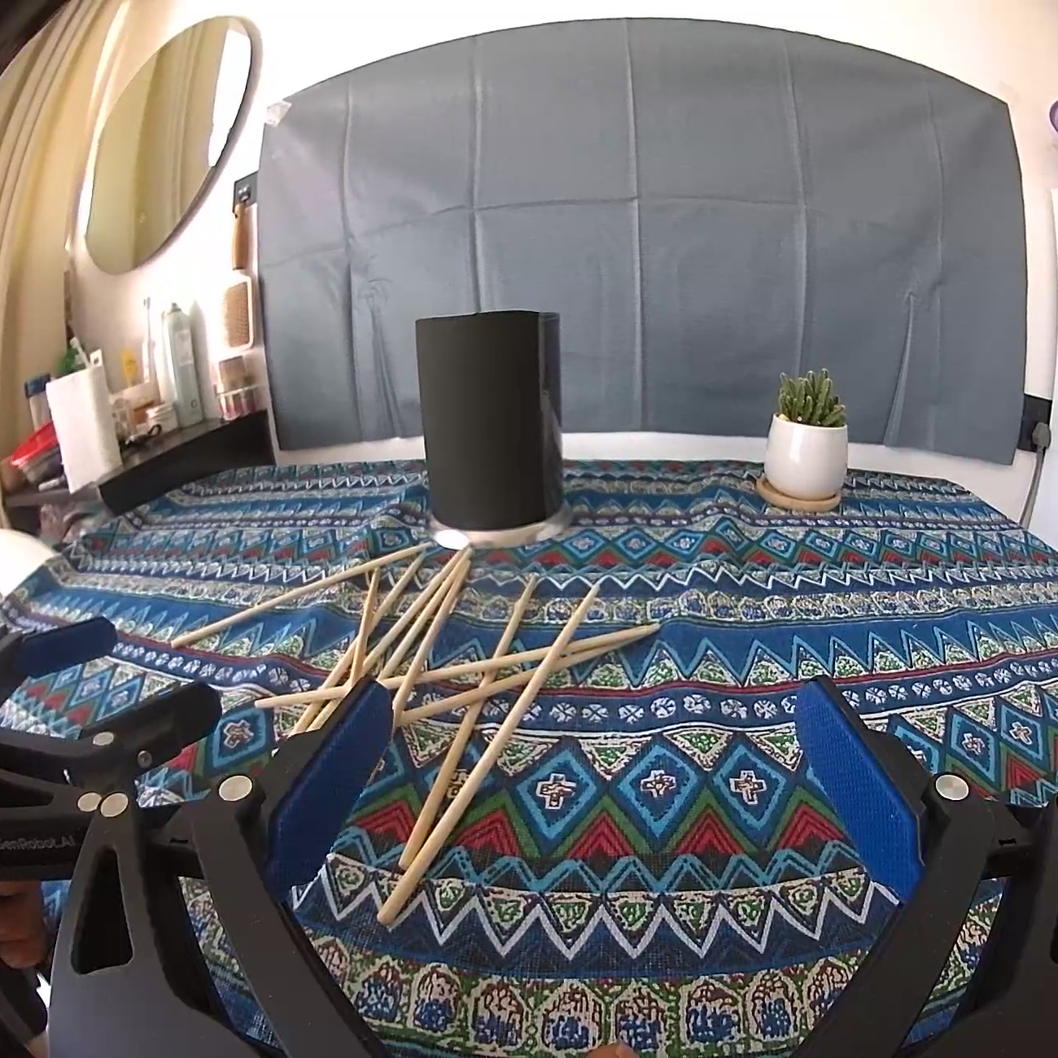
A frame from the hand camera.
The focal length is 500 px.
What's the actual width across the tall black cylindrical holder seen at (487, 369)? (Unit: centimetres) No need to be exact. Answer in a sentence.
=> In reality, the tall black cylindrical holder seen at (487, 369) is 10 cm wide.
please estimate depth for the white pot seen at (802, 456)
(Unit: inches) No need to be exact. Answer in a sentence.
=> In this image, the depth of the white pot seen at (802, 456) is roughly 16 in.
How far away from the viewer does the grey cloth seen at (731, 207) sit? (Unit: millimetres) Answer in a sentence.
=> The range from the camera to the grey cloth seen at (731, 207) is 496 mm.
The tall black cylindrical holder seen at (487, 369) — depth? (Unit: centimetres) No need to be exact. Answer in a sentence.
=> The tall black cylindrical holder seen at (487, 369) has a depth from the camera of 31 cm.
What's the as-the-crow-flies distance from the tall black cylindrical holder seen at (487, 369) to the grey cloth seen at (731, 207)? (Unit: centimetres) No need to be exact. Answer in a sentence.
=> Taking depth into account, the tall black cylindrical holder seen at (487, 369) and the grey cloth seen at (731, 207) are 43 cm apart.
